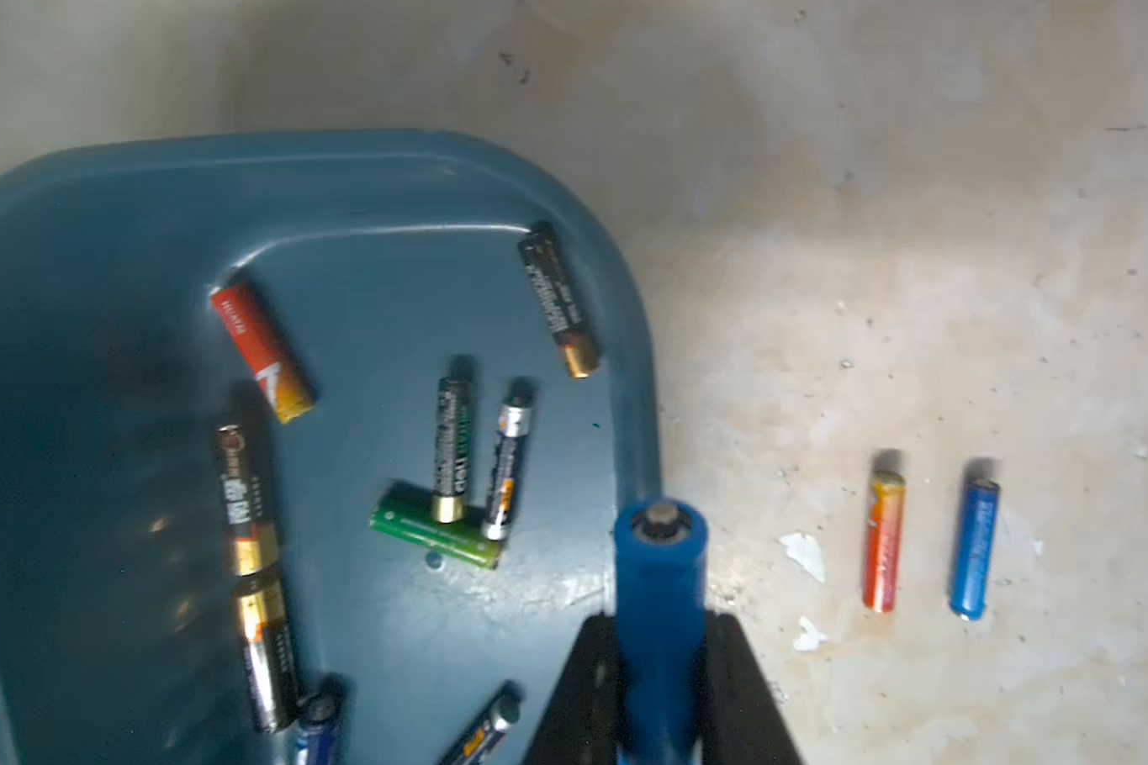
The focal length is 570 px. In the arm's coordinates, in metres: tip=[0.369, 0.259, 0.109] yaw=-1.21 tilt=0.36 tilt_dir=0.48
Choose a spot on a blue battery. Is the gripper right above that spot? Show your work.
Blue battery: at (658, 556)
Spot straight below the gripper: (636, 651)
Offset right in the image: about 0.003 m
Offset up in the image: about 0.023 m
Image right, in the arm's axes = (cos(yaw), sin(yaw)) = (cos(-1.21), sin(-1.21)) = (0.353, -0.936)
Image up, in the arm's axes = (-sin(yaw), cos(yaw)) = (0.936, 0.353)
Move = offset right * image right + offset up * image up = 0.003 * (0.353, -0.936) + 0.023 * (0.936, 0.353) = (0.023, 0.005) m
New position = tip + move = (0.369, 0.259) + (0.023, 0.005) = (0.392, 0.264) m
Distance to move = sqrt(0.023^2 + 0.005^2) = 0.024 m
Lined up (within 0.02 m)? 0.024 >= 0.02, so no
